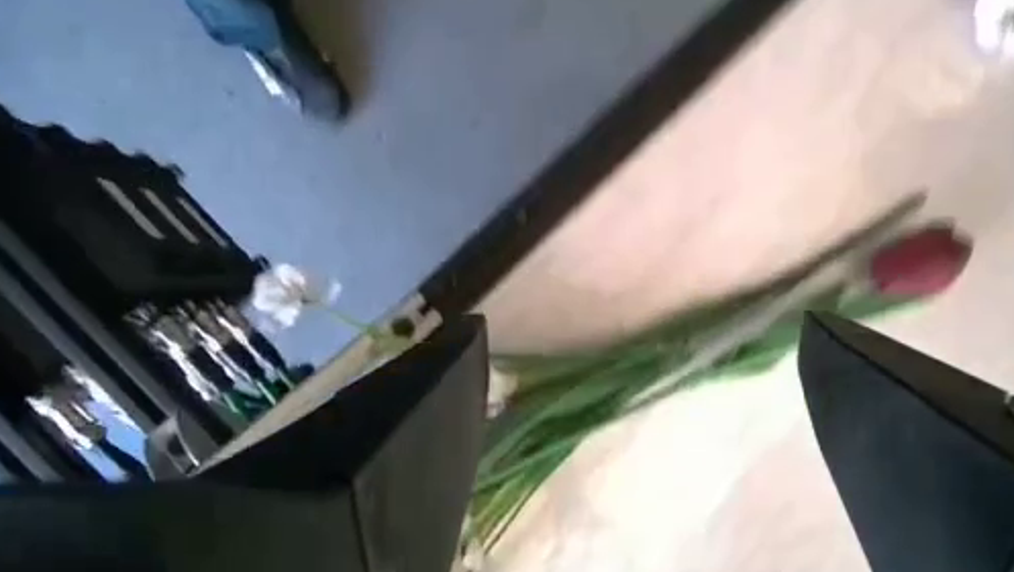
Input: What size is the red tulip along its longest edge?
Output: 5.1 cm, roughly.
Input: Estimate depth: the red tulip.
Output: Roughly 31.5 cm from the viewpoint.
